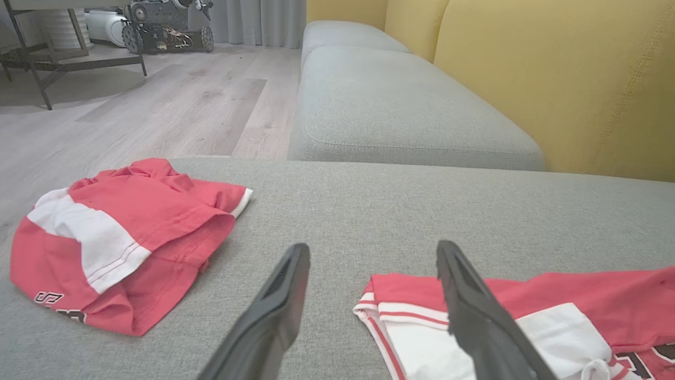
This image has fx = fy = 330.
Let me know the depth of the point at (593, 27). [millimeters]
644 mm.
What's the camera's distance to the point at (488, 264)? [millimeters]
287 mm.
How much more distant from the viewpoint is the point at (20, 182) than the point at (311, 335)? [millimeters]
885 mm.
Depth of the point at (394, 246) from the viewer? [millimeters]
307 mm.
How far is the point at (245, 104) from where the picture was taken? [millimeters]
1904 mm.
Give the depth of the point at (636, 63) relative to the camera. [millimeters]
554 mm.
